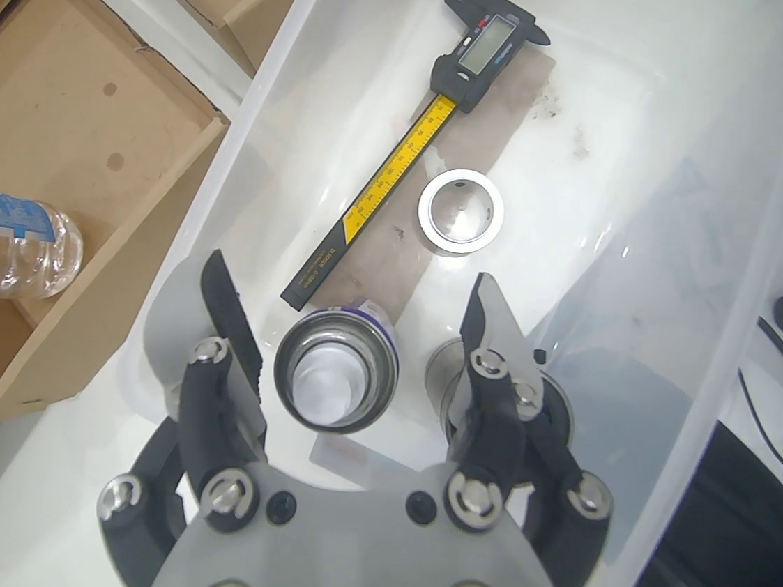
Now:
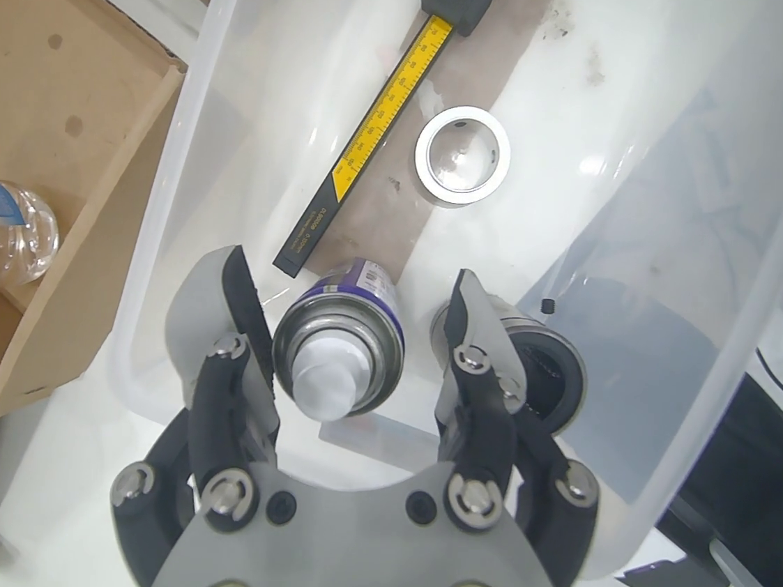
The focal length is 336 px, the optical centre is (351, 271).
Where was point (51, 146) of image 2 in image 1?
[91, 176]
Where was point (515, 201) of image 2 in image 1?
[509, 256]
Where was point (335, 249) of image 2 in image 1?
[340, 287]
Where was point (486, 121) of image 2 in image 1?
[483, 183]
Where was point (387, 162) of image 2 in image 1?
[392, 213]
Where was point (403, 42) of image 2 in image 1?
[413, 114]
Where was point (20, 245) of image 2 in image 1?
[45, 261]
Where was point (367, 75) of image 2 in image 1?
[379, 139]
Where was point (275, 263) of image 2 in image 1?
[282, 296]
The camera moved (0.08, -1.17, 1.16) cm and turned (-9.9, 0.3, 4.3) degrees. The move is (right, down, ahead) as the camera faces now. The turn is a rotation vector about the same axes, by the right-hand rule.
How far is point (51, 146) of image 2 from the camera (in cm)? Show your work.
Match in image 1: (91, 176)
Lens distortion: too large to triangulate
Depth ≈ 20.6 cm
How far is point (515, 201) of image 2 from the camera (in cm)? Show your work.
Match in image 1: (509, 256)
Lens distortion: small
Without the rotation = (509, 256) rotated by (9.9, -0.3, -4.3) degrees = (507, 185)
Parallax in y = 185 − 201 = -16 px
Pixels from centre = 185 − 271 = -86 px
Depth = (focal length × move down − pixels from centre × move ahead) / parallax = (336 × (-1.17) − (-86) × 1.16) / (-16) = (-393.12 − (-99.76)) / (-16) = -293.36 / (-16) = 18.3 cm
